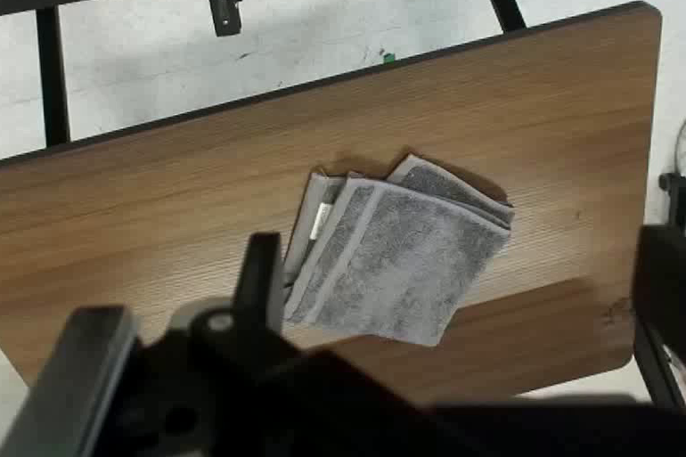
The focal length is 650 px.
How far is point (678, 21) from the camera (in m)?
1.227
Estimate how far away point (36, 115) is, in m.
1.197
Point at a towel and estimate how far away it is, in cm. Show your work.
Pixel: (400, 236)
Edges: (296, 228), (485, 265)
Size in pixels = √((485 - 296)² + (265 - 228)²) = 193 px
Real size ≈ 18.9 cm
Depth = focal length × real size / size in pixels = 650 × 18.9 / 193 = 63.7 cm
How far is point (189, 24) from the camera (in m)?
1.152
